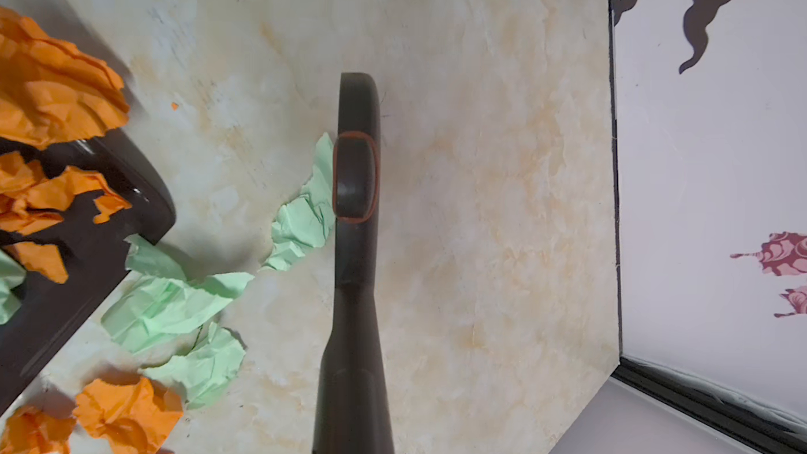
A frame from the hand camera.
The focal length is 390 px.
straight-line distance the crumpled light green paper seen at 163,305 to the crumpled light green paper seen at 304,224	0.102 m
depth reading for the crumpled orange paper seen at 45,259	0.191 m
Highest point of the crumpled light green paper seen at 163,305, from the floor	0.029 m
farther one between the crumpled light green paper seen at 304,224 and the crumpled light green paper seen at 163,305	the crumpled light green paper seen at 304,224
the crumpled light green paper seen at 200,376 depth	0.260 m
